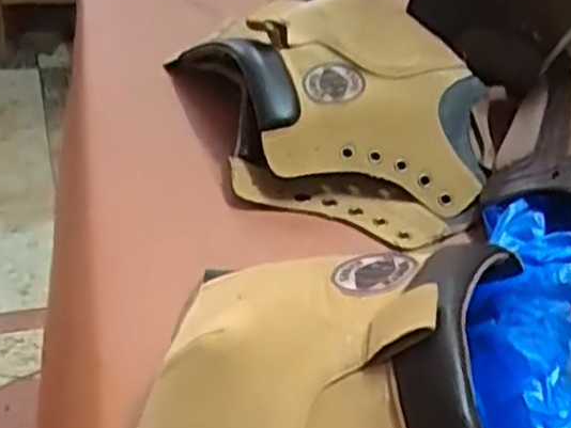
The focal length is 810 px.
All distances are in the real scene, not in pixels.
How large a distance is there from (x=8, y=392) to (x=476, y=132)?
121.3cm

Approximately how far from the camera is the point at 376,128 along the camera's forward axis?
50.9 cm

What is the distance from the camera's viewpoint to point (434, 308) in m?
0.289

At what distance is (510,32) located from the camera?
0.616 m

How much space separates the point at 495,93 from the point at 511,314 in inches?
13.07

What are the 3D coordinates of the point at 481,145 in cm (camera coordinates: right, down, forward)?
(12.7, -4.4, 51.9)

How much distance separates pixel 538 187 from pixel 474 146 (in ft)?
0.236

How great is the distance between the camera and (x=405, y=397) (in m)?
0.277

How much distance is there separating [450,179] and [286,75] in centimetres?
12.8

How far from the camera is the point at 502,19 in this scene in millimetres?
604

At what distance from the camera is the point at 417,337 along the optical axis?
284mm

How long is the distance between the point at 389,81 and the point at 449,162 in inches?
2.75

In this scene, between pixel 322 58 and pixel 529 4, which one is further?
pixel 529 4

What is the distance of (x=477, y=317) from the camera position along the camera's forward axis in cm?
38.5

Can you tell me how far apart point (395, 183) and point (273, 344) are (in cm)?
22.2

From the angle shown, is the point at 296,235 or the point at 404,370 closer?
the point at 404,370

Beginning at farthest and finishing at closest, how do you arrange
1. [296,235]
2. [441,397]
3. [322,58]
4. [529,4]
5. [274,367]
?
[529,4] → [322,58] → [296,235] → [274,367] → [441,397]

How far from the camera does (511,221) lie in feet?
1.459

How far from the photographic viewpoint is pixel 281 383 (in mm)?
295

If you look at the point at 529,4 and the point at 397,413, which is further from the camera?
the point at 529,4

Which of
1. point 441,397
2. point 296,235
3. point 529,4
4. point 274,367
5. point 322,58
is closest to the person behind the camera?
point 441,397

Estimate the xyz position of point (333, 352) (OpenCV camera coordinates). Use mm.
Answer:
(18, 52, 303)

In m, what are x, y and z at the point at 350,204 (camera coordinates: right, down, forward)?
(0.040, -0.006, 0.503)
